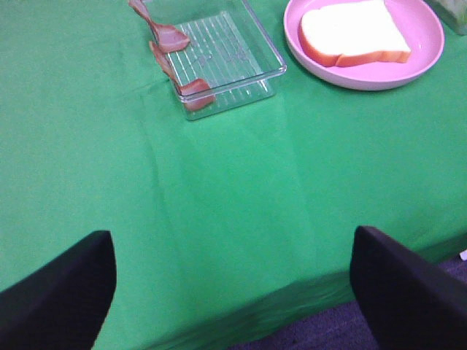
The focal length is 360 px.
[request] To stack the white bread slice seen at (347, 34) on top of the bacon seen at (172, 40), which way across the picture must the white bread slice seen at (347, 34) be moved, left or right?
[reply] left
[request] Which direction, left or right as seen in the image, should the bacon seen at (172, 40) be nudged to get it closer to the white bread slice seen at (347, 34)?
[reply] right
